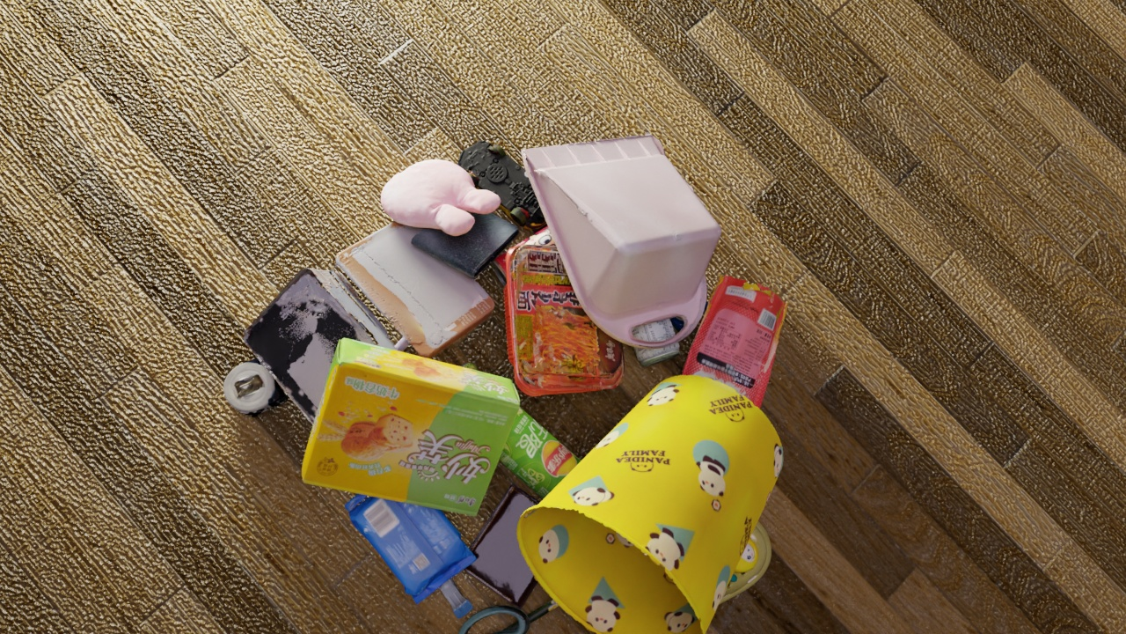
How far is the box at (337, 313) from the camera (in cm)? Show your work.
Edge pixels: (234, 409), (475, 278)
Real span ≈ 34.0 cm
Span in pixels = √((475 - 234)² + (409 - 278)²) = 274 px
Focal length ≈ 810 px
Distance = focal length × real span / span in pixels = 810 × 34.0 / 274 = 100.5 cm
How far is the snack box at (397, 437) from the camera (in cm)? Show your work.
Edge pixels: (319, 408), (501, 453)
Real span ≈ 21.5 cm
Span in pixels = √((501 - 319)² + (453 - 408)²) = 187 px
Distance = focal length × real span / span in pixels = 810 × 21.5 / 187 = 93.1 cm
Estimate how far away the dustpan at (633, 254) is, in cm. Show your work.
Edge pixels: (599, 141), (679, 341)
Real span ≈ 28.0 cm
Span in pixels = √((679 - 599)² + (341 - 141)²) = 215 px
Distance = focal length × real span / span in pixels = 810 × 28.0 / 215 = 105.5 cm
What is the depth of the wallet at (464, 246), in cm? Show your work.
Edge pixels: (414, 235), (517, 234)
Real span ≈ 13.6 cm
Span in pixels = √((517 - 414)² + (235 - 234)²) = 103 px
Distance = focal length × real span / span in pixels = 810 × 13.6 / 103 = 107.0 cm
